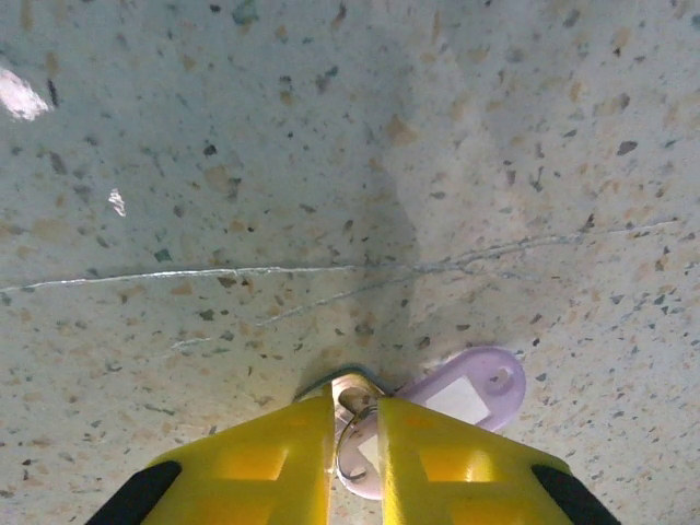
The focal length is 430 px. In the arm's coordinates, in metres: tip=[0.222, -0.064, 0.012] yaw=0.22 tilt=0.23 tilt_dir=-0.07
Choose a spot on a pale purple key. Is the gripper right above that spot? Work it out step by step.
Pale purple key: at (465, 397)
Where the gripper would land: (353, 408)
Offset right in the image ≈ 0.025 m
Offset up in the image ≈ 0.002 m
Image right, in the arm's axes = (cos(yaw), sin(yaw)) = (cos(0.22), sin(0.22)) = (0.976, 0.218)
Image up, in the arm's axes = (-sin(yaw), cos(yaw)) = (-0.218, 0.976)
Move = offset right × image right + offset up × image up = 0.025 × (0.976, 0.218) + 0.002 × (-0.218, 0.976) = (0.024, 0.007) m
Target = tip + move = (0.222, -0.064) + (0.024, 0.007) = (0.246, -0.057) m
Length of the move = √(0.024² + 0.007²) = 0.025 m
Lined up (within 0.02 m)? 0.025 ≥ 0.02, so no
